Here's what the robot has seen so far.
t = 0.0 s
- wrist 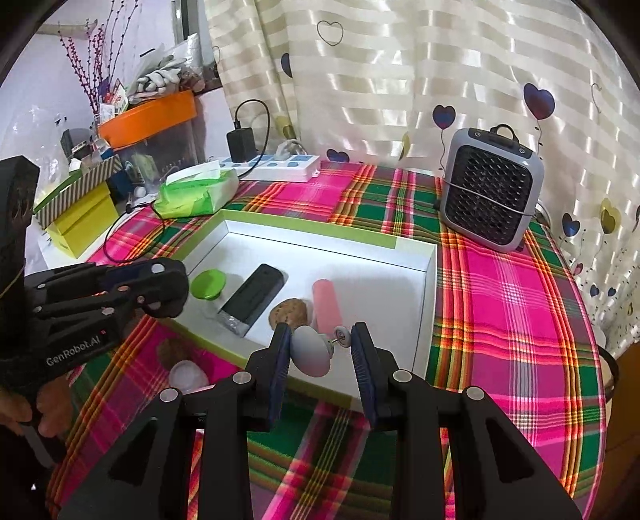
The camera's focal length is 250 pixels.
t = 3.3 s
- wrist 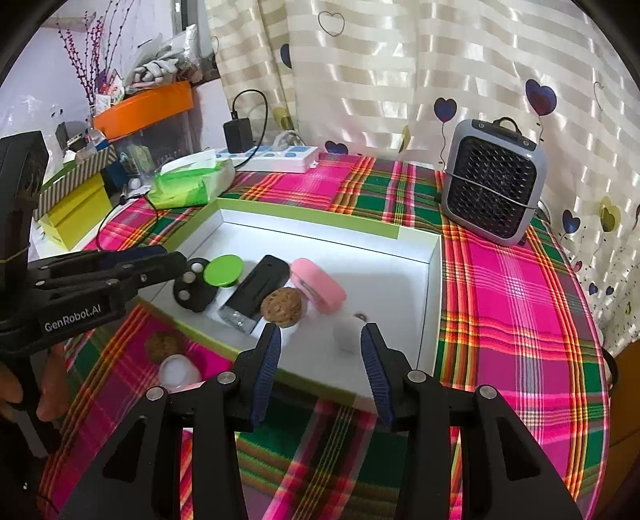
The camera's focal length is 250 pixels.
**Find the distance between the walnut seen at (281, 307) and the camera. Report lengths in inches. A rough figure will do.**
~6 inches

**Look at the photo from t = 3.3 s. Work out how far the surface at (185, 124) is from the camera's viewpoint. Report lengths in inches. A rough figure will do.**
~18 inches

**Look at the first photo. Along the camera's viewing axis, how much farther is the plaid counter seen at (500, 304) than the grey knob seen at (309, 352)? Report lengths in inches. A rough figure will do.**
~3 inches

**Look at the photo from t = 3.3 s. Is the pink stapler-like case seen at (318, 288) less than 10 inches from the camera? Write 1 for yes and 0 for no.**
1

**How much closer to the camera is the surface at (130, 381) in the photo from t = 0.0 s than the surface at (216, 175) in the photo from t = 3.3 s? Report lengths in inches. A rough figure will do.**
6 inches

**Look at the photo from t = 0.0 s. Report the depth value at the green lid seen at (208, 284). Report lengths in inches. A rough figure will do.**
~8 inches

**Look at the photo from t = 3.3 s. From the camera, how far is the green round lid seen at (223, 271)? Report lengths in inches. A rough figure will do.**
~7 inches

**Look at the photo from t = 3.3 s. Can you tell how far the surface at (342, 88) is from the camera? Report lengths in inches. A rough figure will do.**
~13 inches

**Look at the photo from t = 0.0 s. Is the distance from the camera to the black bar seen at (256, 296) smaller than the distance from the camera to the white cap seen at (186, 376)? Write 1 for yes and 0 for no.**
0

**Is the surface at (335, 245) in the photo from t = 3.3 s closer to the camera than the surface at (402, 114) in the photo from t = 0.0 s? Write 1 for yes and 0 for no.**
1

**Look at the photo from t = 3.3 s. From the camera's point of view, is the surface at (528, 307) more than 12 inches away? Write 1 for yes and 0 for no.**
0

